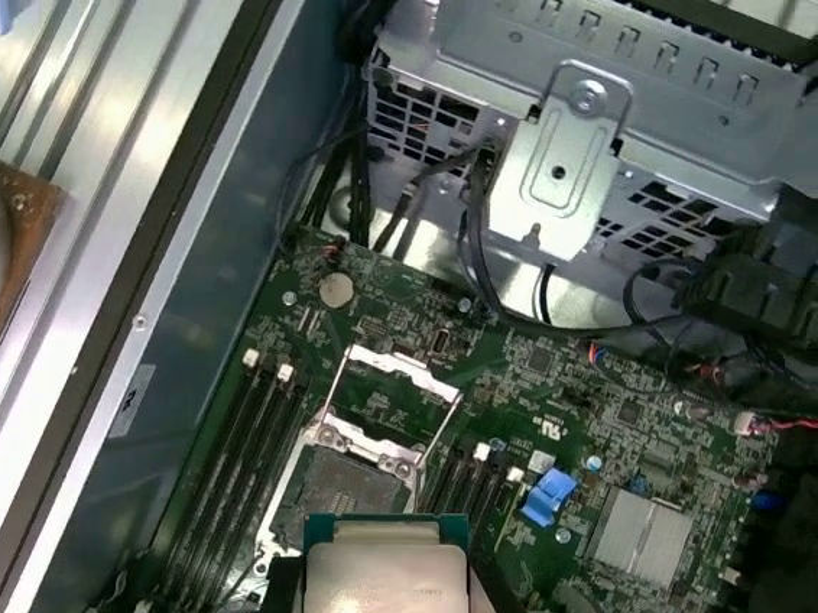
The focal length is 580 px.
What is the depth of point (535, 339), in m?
0.33
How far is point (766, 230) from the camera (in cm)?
25.3
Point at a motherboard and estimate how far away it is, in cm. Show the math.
Position in the image: (376, 393)
Edges: (209, 407), (710, 610)
Apparent size = sqrt((710 - 209)**2 + (610 - 407)**2) = 541 px
True size ~ 30.2 cm
Distance from the camera = focal length * true size / apparent size = 580 * 30.2 / 541 = 32.4 cm
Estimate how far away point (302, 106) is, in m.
0.28
